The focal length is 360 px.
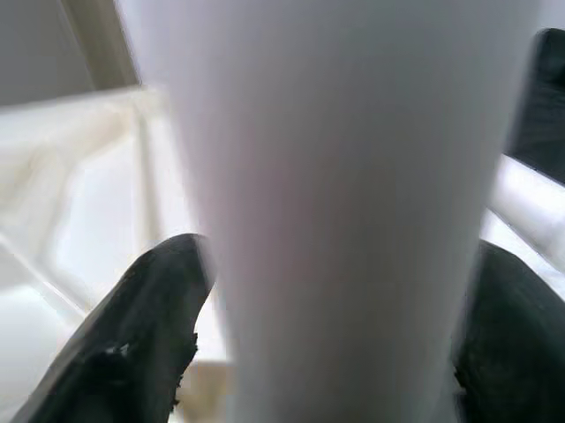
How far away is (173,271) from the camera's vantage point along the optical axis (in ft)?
0.245

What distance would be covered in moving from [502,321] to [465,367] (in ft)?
0.041

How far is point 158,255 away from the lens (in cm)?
8.3

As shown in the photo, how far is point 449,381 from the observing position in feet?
0.235

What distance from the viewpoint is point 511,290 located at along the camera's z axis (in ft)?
0.215

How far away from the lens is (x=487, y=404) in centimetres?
6.7

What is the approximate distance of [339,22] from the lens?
0.079 metres

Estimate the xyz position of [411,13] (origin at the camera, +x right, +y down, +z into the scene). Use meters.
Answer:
(0.023, -0.035, 0.064)

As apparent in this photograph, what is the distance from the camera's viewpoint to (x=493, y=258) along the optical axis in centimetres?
7.1

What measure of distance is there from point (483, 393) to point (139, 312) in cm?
6.6

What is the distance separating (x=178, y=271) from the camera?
0.076 meters

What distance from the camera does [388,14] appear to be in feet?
0.211

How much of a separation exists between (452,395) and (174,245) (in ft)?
0.240

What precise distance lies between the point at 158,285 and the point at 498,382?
6.6 centimetres

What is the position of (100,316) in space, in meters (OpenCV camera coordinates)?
(-0.031, 0.019, 0.060)

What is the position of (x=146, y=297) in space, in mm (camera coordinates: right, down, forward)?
(-25, 16, 65)
